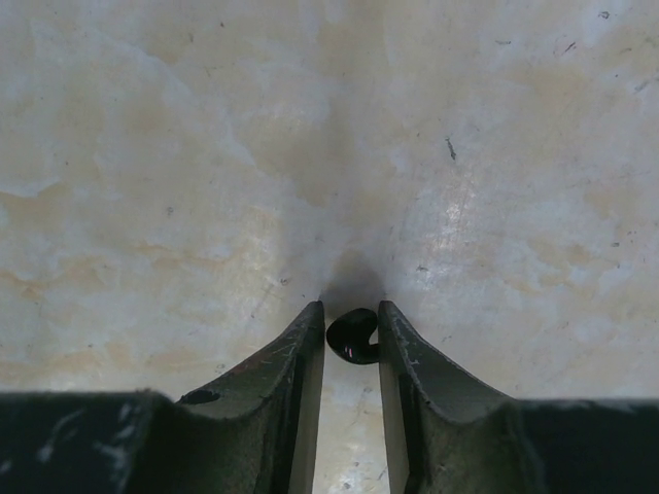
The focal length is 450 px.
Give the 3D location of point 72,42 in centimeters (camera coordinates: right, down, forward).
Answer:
(-7.0, -5.6, 12.7)

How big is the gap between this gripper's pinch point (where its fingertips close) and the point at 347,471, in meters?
0.073

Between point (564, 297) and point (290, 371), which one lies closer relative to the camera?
point (290, 371)

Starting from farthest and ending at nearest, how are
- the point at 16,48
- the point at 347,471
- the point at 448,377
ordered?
the point at 347,471 → the point at 16,48 → the point at 448,377

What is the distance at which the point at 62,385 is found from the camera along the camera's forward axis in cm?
16.4

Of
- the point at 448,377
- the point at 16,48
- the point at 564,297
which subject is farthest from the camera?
the point at 564,297

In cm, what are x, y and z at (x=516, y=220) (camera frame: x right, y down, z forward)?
(6.1, -0.9, 14.1)

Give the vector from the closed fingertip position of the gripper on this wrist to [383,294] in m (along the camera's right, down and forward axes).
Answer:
(0.011, -0.005, 0.001)

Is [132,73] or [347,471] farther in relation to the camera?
[347,471]

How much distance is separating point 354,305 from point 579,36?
10.6cm

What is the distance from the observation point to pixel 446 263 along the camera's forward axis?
14.6 centimetres

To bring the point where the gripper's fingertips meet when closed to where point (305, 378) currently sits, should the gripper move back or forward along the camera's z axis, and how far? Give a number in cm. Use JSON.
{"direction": "back", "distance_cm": 4.6}

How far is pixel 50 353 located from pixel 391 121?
5.49 inches

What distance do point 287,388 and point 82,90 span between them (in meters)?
0.106

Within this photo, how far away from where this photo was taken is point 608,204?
13.8 centimetres

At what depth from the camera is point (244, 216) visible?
142 millimetres

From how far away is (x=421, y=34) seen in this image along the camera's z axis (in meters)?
0.124

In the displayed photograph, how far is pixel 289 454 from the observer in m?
0.082

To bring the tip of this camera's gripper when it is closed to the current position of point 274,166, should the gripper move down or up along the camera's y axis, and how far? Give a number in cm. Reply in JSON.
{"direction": "up", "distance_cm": 4.6}

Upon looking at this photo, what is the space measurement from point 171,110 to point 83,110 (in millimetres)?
25

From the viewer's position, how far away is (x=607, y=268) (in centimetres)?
14.5

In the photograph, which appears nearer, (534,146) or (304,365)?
(304,365)

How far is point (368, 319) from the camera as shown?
0.150 metres

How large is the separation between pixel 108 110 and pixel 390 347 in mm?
104

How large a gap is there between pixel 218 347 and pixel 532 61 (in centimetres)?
13.6

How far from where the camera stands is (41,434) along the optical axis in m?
0.034

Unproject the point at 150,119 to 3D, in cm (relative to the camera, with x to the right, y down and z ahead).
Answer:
(-5.2, -3.7, 13.3)
